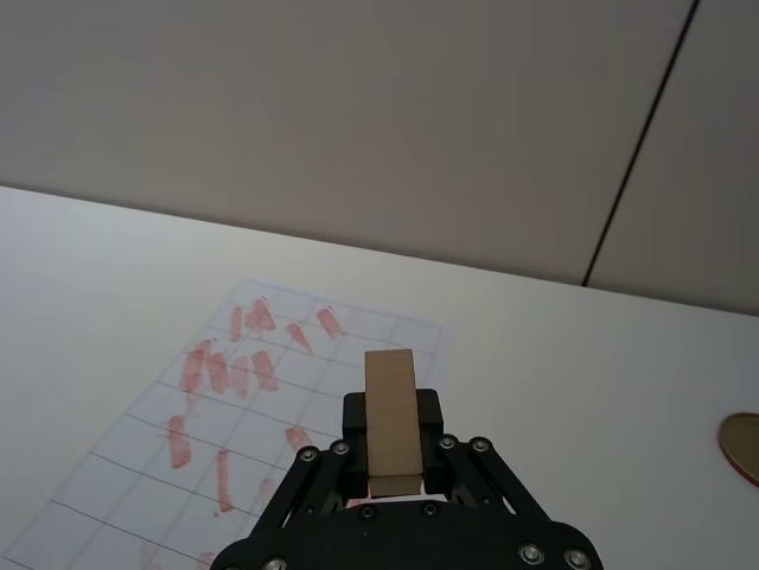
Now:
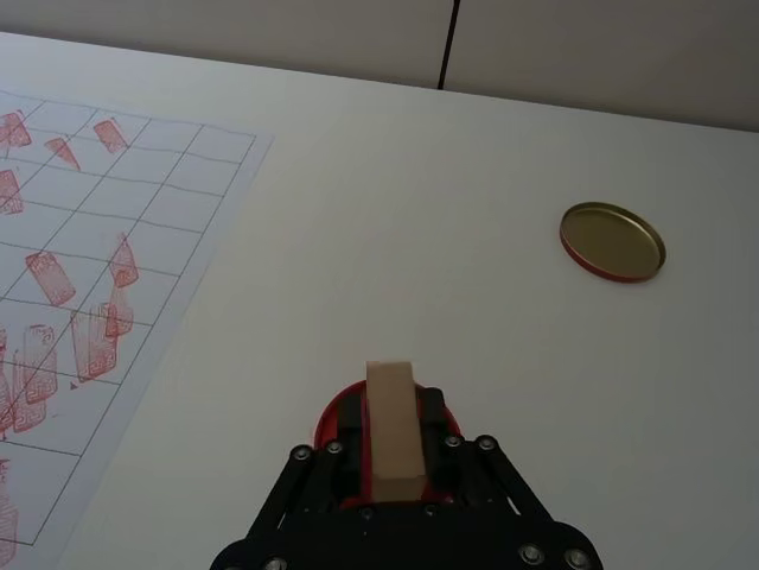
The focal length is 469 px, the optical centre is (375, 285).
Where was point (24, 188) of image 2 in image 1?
[276, 368]
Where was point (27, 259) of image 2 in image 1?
[287, 432]
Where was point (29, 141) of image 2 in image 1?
[274, 326]
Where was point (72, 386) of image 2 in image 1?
hidden
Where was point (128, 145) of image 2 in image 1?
[343, 332]
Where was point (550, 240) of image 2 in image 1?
[707, 443]
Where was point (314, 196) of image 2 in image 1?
[496, 388]
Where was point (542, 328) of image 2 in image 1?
[718, 539]
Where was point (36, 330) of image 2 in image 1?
hidden
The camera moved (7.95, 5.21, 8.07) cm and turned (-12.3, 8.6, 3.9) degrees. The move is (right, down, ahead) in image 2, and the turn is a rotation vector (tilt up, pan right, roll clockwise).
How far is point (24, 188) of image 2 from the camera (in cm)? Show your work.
In image 1: (276, 368)
Lens distortion: small
With the camera's turn undone = (276, 368) rotated by (12.3, -8.6, -3.9) degrees = (204, 277)
Parallax in x = 204 - 24 = 180 px
Pixels from centre = 204 - 375 = -171 px
Depth = (focal length · move right - pixels from centre · move ahead) / parallax = (469 · 7.95 - (-171) · 8.07) / 180 = (3728.55 - (-1379.97)) / 180 = 5108.52 / 180 = 28.4 cm
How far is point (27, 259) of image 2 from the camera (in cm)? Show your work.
In image 1: (287, 432)
Lens distortion: small
With the camera's turn undone = (287, 432) rotated by (12.3, -8.6, -3.9) degrees = (224, 338)
Parallax in x = 224 - 27 = 197 px
Pixels from centre = 224 - 375 = -151 px
Depth = (focal length · move right - pixels from centre · move ahead) / parallax = (469 · 7.95 - (-151) · 8.07) / 197 = (3728.55 - (-1218.57)) / 197 = 4947.12 / 197 = 25.1 cm
